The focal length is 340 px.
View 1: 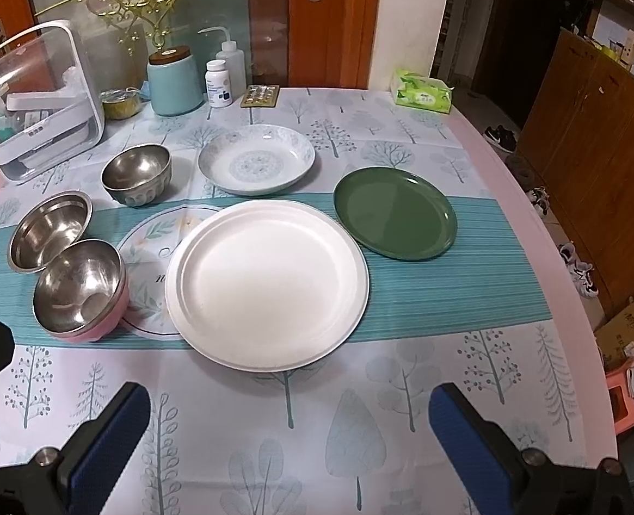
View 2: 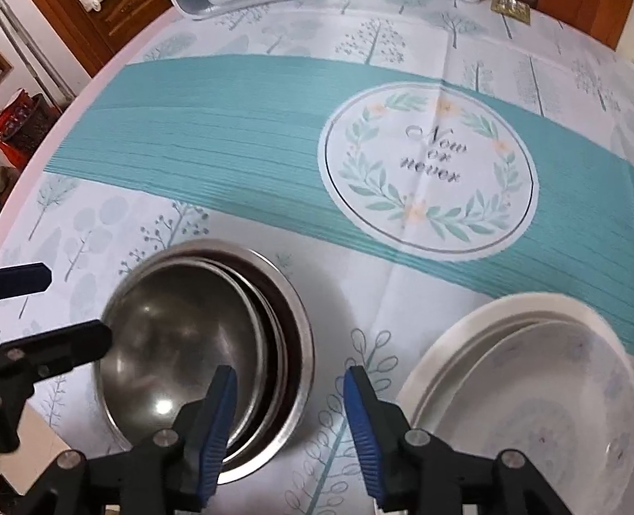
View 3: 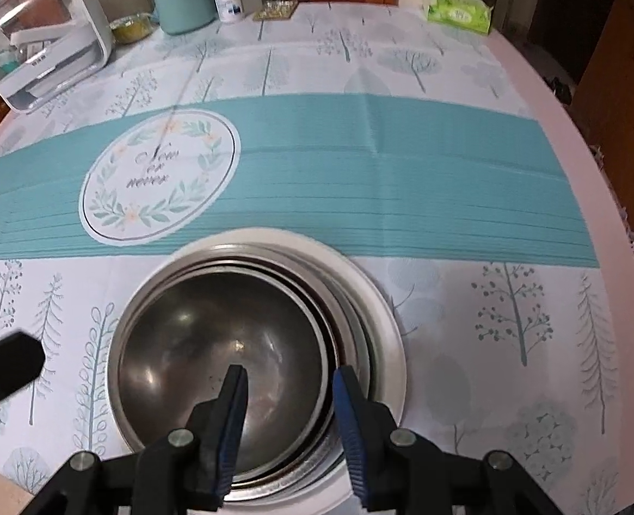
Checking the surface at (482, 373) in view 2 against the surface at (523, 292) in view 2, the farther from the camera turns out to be the surface at (523, 292) in view 2.
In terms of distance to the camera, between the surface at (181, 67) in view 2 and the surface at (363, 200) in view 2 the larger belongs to the surface at (181, 67) in view 2.
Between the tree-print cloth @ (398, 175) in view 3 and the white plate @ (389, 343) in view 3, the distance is 17 cm.
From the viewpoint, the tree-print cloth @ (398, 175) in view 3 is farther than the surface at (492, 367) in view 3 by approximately 9 cm.
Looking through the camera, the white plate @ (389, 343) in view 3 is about 22 cm away.
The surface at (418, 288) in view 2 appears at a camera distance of 23 cm.
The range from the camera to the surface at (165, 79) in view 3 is 43 cm.
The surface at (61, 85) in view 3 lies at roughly 46 cm from the camera.
